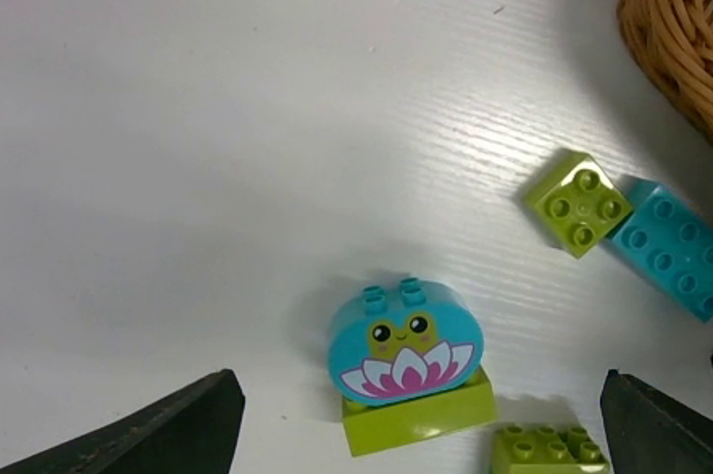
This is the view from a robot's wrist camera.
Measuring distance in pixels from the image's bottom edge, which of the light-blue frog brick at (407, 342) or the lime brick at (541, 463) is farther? the light-blue frog brick
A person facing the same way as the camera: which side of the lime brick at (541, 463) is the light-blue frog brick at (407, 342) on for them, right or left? left
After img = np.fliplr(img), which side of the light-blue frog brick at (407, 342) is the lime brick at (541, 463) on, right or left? left
